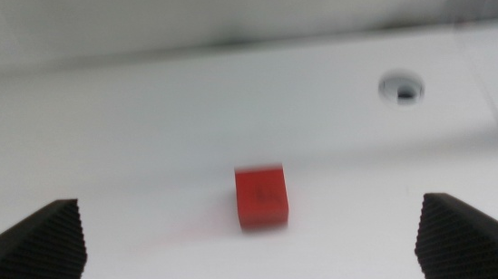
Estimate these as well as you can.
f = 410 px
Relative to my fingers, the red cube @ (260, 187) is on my right.
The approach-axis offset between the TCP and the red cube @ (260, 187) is 25.6 centimeters.
